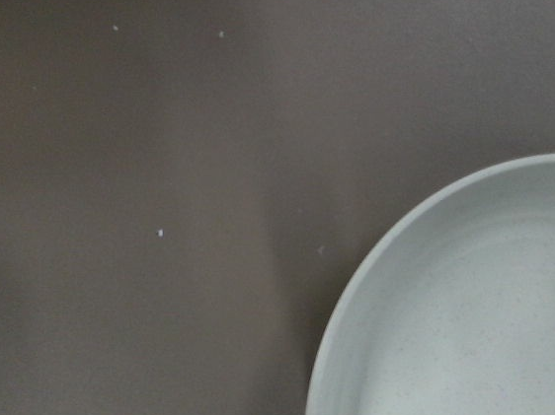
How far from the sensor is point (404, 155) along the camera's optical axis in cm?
17.9

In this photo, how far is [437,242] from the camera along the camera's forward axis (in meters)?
0.17

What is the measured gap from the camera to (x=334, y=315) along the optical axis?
0.16 meters

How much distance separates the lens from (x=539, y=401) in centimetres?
17.6

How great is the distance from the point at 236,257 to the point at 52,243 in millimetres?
67

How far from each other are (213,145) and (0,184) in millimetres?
79

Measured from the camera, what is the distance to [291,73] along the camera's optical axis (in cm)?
17.8

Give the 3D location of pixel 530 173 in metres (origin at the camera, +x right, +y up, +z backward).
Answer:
(0.091, 0.012, -0.165)

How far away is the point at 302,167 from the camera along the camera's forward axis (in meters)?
0.18

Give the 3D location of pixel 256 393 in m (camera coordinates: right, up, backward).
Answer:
(-0.008, -0.069, -0.170)

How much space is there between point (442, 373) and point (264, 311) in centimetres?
7.1

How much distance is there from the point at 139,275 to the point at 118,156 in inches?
1.78

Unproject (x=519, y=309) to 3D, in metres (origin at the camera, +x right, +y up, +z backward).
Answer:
(0.093, -0.039, -0.177)

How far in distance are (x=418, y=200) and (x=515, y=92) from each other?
0.06 metres

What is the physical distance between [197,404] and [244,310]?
3.9 centimetres

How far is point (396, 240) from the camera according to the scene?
16.5 cm

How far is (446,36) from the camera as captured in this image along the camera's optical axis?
7.21 inches

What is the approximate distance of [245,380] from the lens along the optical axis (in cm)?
17.0
